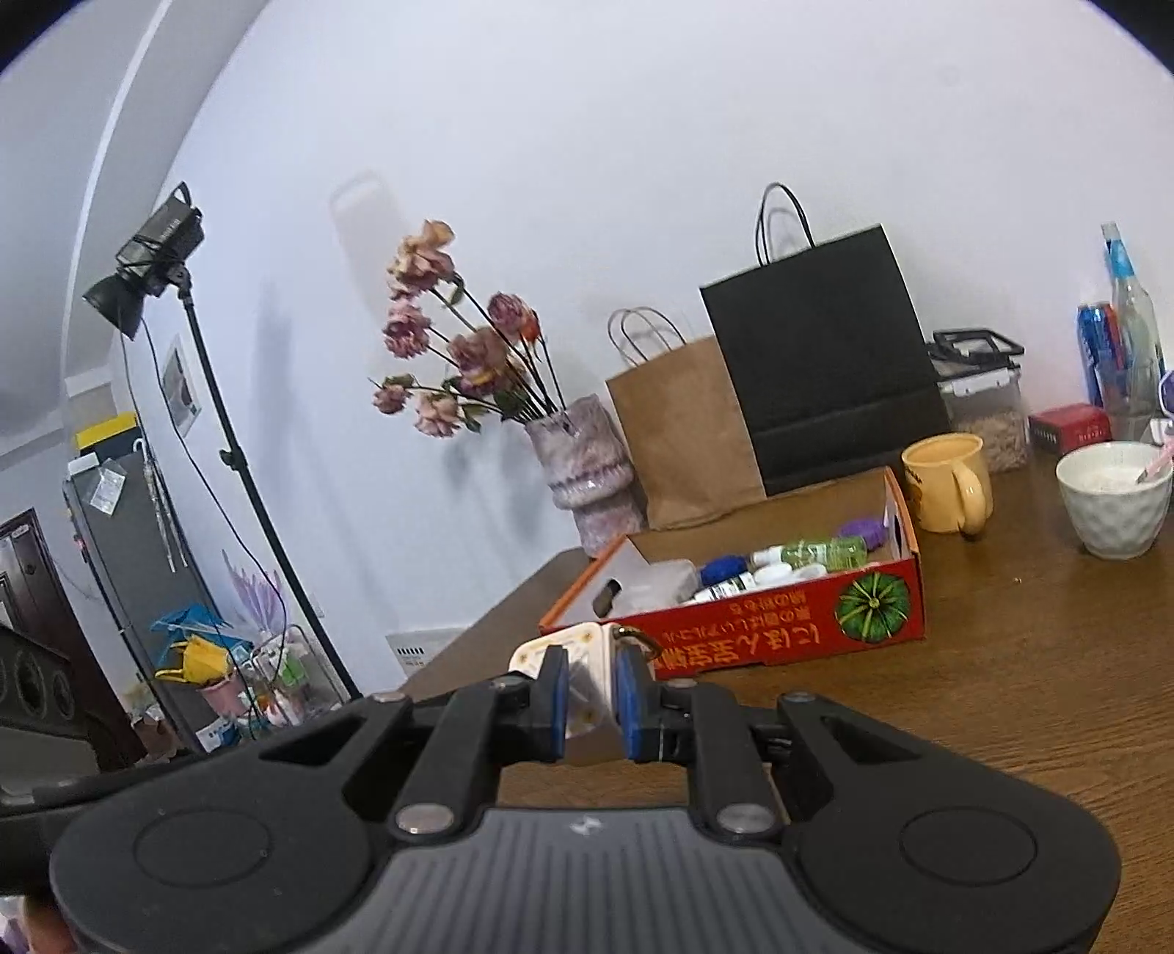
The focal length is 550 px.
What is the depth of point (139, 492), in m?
2.116
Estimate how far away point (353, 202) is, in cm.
95.7
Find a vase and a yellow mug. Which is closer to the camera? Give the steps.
Vase: at (580, 452), depth ≈ 80.9 cm
Yellow mug: at (947, 472), depth ≈ 44.7 cm
Comparison: 44.7 < 80.9
Closer: yellow mug
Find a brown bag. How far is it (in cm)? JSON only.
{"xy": [679, 412], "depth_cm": 76.1}
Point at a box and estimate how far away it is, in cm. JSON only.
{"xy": [870, 607], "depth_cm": 35.8}
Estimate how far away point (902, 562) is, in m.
0.337
